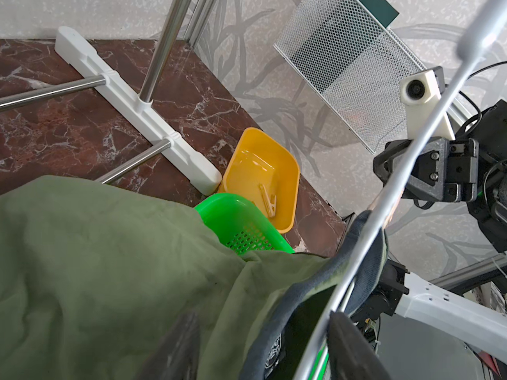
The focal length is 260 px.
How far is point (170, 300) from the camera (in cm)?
25.2
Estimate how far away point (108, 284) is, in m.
0.237
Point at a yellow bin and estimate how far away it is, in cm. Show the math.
Pixel: (263, 173)
Edges: (232, 156), (296, 199)
Apparent size = √((296 − 232)² + (199 − 156)²) = 77 px
Actual size ≈ 17.7 cm
Distance = focal length × actual size / apparent size = 260 × 17.7 / 77 = 59.8 cm
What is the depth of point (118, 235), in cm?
27.3
